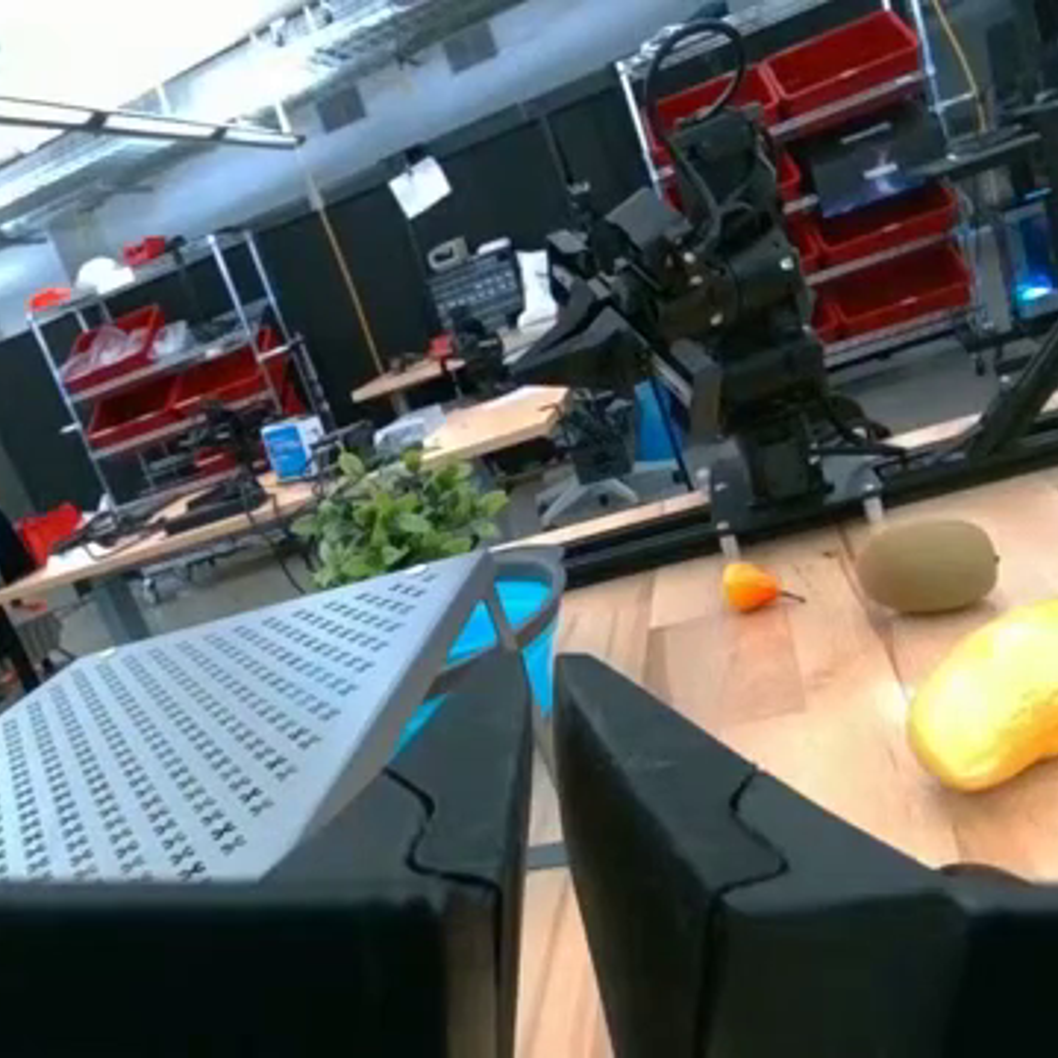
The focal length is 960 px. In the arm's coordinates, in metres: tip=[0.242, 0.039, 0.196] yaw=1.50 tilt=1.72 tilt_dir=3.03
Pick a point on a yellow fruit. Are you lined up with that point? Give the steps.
Yellow fruit: at (1044, 674)
Where the gripper would land if lowered straight down: below the picture
Error right in the picture ≈ 0.187 m
Error up in the picture ≈ 0.261 m
Picture right, in the arm's axes = (cos(yaw), sin(yaw)) = (cos(1.50), sin(1.50)) = (0.071, 0.997)
Picture up, in the arm's axes = (-sin(yaw), cos(yaw)) = (-0.997, 0.071)
Move = error right × picture right + error up × picture up = 0.187 × (0.071, 0.997) + 0.261 × (-0.997, 0.071) = (-0.247, 0.205) m
Target = tip + move = (0.242, 0.039) + (-0.247, 0.205) = (-0.005, 0.244) m
Length of the move = √((-0.247)² + 0.205²) = 0.321 m
Lined up (within 0.02 m)? 0.321 ≥ 0.02, so no
